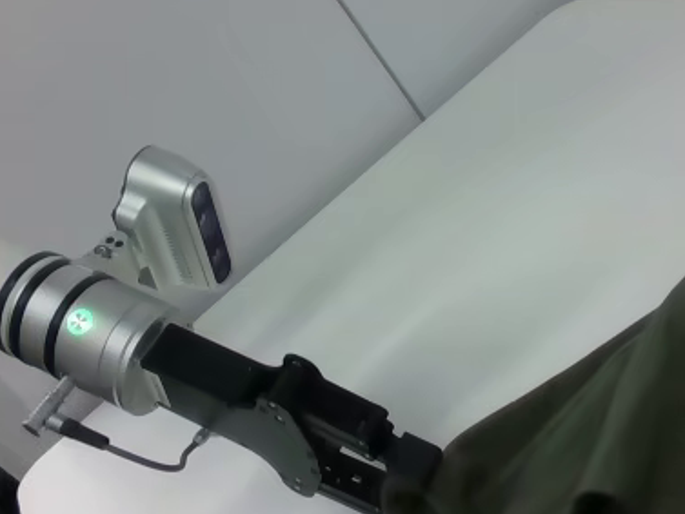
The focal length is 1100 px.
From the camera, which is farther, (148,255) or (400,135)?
(400,135)

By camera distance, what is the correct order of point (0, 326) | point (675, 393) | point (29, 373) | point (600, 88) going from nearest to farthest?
point (675, 393), point (0, 326), point (600, 88), point (29, 373)

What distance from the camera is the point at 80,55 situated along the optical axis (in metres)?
0.828

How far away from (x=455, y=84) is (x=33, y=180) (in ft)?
1.182

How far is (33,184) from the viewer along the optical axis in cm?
83.7

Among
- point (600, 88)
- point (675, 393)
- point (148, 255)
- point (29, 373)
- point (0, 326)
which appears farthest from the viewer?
point (29, 373)

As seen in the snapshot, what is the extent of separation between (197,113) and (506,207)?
0.947 feet

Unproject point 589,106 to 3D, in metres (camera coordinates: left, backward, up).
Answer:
(-0.166, -0.741, 0.102)

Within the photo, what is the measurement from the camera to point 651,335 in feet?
1.498

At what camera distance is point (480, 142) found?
0.806 m

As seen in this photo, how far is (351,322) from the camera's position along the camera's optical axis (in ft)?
2.338

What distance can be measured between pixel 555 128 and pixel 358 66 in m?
0.221

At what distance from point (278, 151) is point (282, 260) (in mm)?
97

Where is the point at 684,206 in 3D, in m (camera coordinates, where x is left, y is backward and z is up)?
(-0.178, -0.578, 0.027)

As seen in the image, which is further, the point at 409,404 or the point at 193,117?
the point at 193,117

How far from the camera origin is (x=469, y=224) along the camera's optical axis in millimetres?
716

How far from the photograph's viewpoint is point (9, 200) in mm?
833

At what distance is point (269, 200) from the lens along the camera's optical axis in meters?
0.909

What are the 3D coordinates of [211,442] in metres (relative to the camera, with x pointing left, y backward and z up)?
(0.083, -0.705, -0.118)

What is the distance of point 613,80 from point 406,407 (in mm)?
293

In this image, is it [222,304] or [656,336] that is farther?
[222,304]

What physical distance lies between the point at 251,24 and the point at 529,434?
0.494 meters

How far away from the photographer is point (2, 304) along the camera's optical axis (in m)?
0.540
